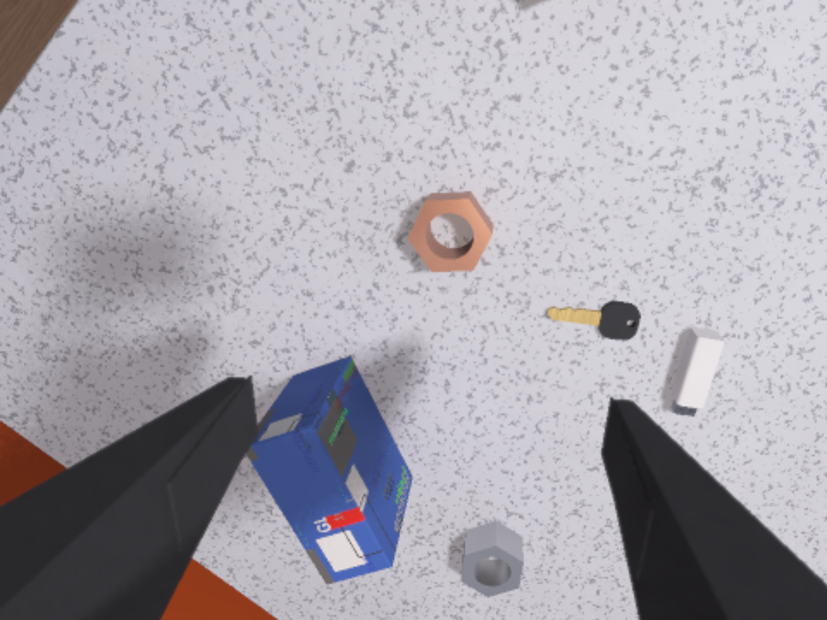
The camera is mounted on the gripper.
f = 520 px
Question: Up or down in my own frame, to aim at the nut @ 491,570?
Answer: Down.

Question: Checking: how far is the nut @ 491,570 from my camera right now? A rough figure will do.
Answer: Around 29 centimeters.

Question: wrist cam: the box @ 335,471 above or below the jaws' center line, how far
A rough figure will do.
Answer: 8 centimeters down.

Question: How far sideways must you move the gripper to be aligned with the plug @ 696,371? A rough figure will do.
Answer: 11 centimeters right.

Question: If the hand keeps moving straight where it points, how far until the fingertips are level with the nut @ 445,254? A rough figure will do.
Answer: Around 11 centimeters.

